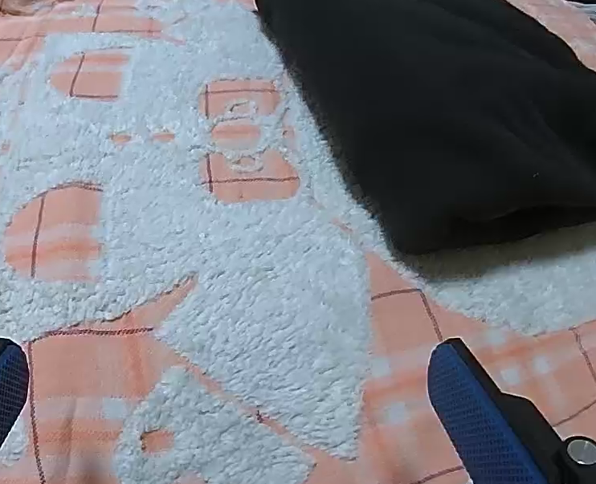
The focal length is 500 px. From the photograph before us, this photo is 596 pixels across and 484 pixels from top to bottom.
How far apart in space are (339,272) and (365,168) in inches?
2.09

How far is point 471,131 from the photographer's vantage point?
0.207 m

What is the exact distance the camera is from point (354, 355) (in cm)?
18.5

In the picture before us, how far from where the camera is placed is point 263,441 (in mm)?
159

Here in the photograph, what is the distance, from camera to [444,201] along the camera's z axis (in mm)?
195

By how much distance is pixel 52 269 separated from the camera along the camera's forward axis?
17.7 centimetres

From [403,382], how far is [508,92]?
146 millimetres

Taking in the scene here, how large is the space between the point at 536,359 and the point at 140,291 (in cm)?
17.5

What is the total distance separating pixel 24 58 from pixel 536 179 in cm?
29.7

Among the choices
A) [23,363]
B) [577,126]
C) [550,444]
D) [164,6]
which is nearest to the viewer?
[550,444]

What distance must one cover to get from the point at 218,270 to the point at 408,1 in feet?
0.713

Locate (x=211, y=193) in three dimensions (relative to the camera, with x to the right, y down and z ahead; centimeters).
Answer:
(-3.9, -2.2, 22.2)

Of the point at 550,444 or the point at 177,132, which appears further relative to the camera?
the point at 177,132

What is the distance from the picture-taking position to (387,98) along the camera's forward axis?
0.733 feet

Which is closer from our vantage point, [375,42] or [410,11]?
[375,42]

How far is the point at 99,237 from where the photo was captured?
0.192 metres

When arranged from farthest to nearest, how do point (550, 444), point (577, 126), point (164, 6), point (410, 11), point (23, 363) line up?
point (164, 6) → point (410, 11) → point (577, 126) → point (23, 363) → point (550, 444)

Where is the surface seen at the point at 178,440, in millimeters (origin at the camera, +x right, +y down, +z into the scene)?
(-38, 66, 151)

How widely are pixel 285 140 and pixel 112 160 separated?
0.298 ft

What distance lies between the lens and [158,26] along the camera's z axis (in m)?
0.311

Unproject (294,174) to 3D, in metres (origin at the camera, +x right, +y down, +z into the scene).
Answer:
(-0.002, -0.033, 0.241)

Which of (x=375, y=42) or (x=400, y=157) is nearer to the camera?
(x=400, y=157)

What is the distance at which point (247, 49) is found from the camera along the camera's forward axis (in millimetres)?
313
